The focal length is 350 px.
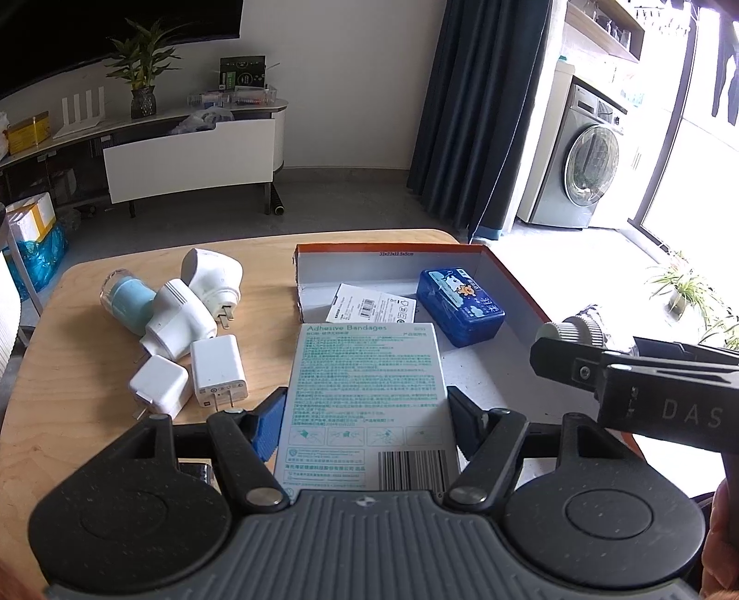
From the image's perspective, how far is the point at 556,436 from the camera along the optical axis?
8.3 cm

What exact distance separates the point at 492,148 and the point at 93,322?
48.24 inches

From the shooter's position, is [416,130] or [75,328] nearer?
[75,328]

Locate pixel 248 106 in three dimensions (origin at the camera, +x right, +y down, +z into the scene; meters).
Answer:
(-0.412, -0.726, 0.983)

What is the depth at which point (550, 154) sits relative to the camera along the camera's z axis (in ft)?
4.344

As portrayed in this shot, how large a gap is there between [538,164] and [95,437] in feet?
5.864

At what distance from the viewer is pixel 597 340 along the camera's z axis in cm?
13.8

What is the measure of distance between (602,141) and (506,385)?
180.4 cm

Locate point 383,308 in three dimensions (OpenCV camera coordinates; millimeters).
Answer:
(14, -7, 307)

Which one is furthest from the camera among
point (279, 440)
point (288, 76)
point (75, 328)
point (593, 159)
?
point (593, 159)

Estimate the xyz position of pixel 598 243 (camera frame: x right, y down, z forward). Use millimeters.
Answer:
(1369, -431, 1685)

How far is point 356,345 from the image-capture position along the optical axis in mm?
154

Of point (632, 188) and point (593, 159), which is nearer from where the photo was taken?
point (593, 159)

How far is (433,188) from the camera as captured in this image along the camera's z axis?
135.5 centimetres

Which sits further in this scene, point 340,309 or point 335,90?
point 335,90

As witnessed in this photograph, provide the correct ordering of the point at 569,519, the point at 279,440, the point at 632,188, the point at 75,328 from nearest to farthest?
the point at 569,519
the point at 279,440
the point at 75,328
the point at 632,188

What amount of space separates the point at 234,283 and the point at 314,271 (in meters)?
0.087

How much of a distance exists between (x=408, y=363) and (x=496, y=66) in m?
1.257

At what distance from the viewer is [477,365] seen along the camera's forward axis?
1.002 feet

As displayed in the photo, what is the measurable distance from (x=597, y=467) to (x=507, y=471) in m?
0.022

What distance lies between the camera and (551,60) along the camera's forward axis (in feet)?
2.907

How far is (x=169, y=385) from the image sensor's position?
214 millimetres

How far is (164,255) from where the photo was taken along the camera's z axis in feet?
1.224
